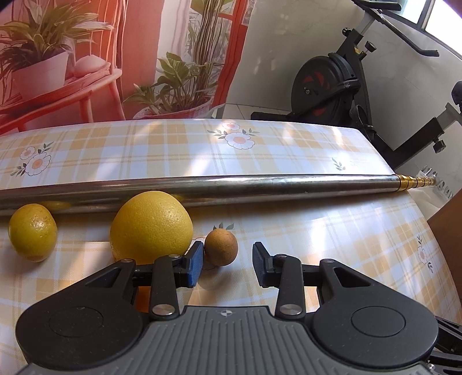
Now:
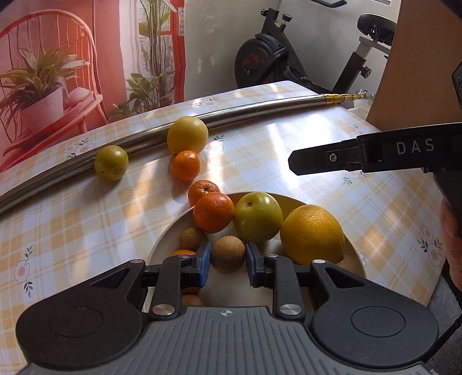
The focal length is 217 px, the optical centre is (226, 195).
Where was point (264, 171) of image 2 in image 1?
hidden
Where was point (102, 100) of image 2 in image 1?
[121, 76]
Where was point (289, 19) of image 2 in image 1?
[373, 49]
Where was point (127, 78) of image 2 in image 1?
[160, 56]
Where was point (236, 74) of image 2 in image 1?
[294, 89]
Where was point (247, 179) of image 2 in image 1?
hidden
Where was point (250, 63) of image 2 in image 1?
[313, 83]
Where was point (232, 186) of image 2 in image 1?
hidden
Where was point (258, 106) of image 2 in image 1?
[311, 184]
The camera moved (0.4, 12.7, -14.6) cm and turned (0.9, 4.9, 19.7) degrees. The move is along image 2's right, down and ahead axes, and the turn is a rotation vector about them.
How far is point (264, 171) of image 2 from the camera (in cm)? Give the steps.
Same point in image 1: hidden, so can't triangulate
Depth by eye ≈ 28.6 cm
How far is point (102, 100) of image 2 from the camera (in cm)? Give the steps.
Same point in image 1: (121, 76)
Lens distortion: too large to triangulate
Depth by eye ≈ 58.4 cm
